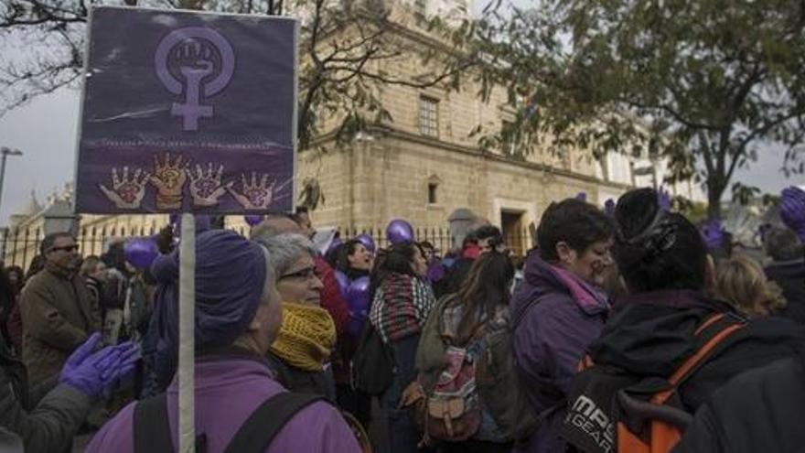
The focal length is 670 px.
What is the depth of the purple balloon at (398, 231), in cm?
745.7
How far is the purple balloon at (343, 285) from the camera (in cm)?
566.4
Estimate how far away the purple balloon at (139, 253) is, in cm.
578.1
